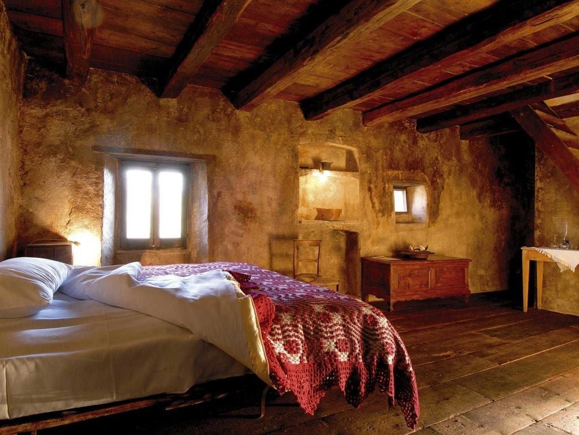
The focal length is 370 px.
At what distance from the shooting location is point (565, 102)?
16.0ft

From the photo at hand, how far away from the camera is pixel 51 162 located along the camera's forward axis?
144 inches

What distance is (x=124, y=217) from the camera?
4289 mm

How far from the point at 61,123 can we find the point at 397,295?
14.3 ft

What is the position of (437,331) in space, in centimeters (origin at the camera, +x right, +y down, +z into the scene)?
(157, 120, 393)

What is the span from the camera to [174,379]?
155 cm

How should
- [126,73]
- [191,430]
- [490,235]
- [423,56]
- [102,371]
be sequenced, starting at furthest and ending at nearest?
[490,235]
[126,73]
[423,56]
[191,430]
[102,371]

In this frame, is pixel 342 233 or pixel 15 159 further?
pixel 342 233

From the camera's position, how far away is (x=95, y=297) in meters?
1.94

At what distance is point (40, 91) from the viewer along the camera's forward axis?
11.9ft

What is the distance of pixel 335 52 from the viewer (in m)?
2.98

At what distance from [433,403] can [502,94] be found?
12.9 feet

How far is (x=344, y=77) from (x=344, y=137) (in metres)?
1.16

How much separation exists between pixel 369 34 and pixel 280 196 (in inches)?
86.3

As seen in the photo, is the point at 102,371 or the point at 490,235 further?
the point at 490,235

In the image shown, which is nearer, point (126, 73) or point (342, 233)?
point (126, 73)

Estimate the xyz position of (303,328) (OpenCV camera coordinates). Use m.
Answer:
(0.07, 0.54, 1.81)

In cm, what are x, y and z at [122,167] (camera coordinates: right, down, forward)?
(-191, -57, 425)

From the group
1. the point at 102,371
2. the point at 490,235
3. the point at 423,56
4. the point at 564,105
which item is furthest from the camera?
the point at 490,235

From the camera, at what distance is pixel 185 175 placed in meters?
4.56

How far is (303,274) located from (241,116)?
210 centimetres

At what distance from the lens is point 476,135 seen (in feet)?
19.7

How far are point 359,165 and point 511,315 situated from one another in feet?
9.10
